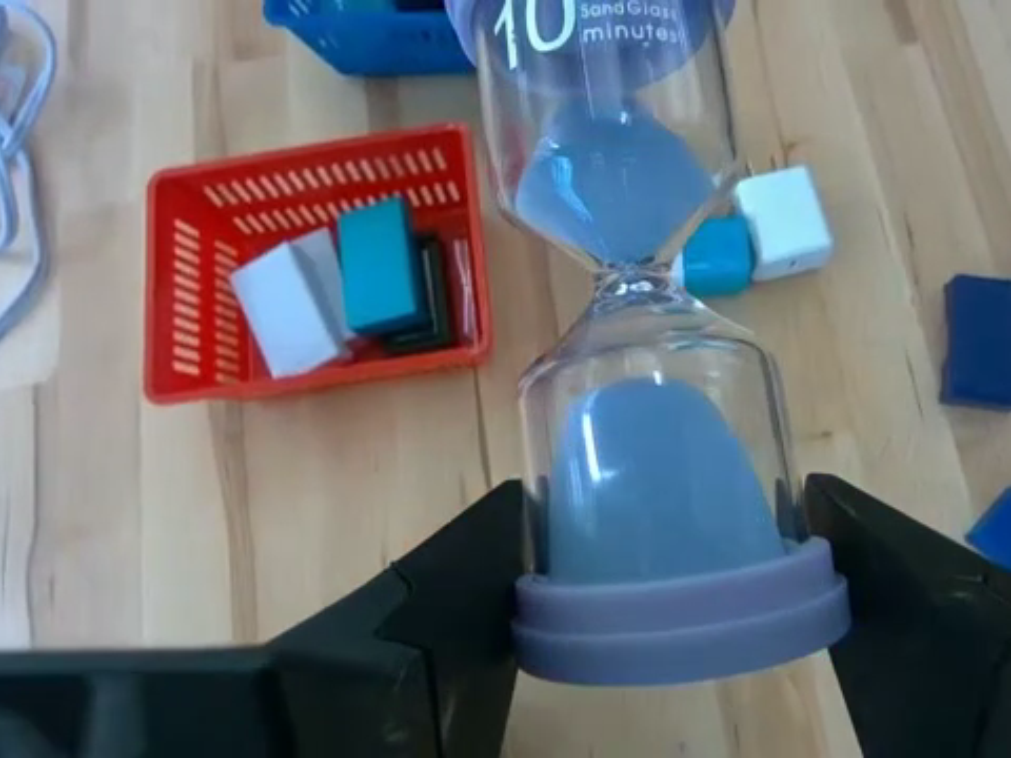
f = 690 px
the pale white block near column 778, row 201 how wide
[meters] Format: JSON -> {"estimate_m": 0.035}
In terms of depth, which comes first from the camera: the purple cap near column 731, row 622 or the pale white block near column 778, row 201? Format: JSON -> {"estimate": "purple cap"}
How long would a straight line from the purple cap near column 731, row 622 to the pale white block near column 778, row 201 be in meters? Format: JSON -> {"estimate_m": 0.279}
